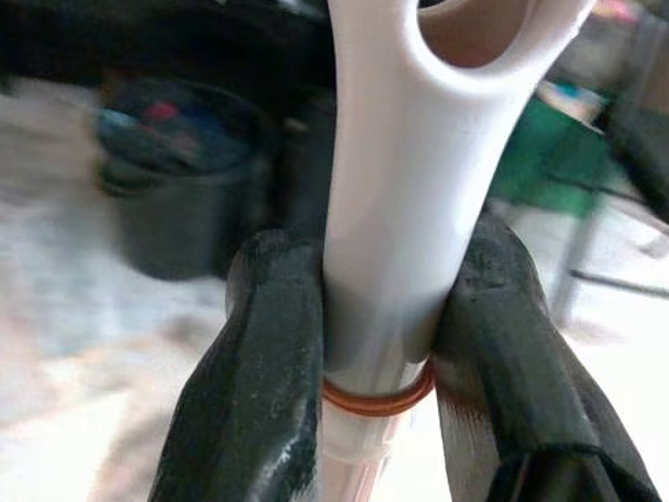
distance camera pixel [182, 297]

38.5 in

is pixel [256, 107] further away than 23 in from cam
Reply YES or NO.

YES

Looking at this photo, what's the depth of pixel [28, 417]?

31.6 in

Could you tell me how far apart pixel [4, 306] and pixel [182, 297] really are?

10.8 in

What distance is pixel [128, 425] from the camera at?

32.3 in

In this picture, how far from the camera is pixel [118, 321]?

36.2 in

Measure pixel [256, 107] to pixel [28, 417], straight line.

23.3 in

Estimate how far from the lens pixel [393, 98] is.

2.4 in

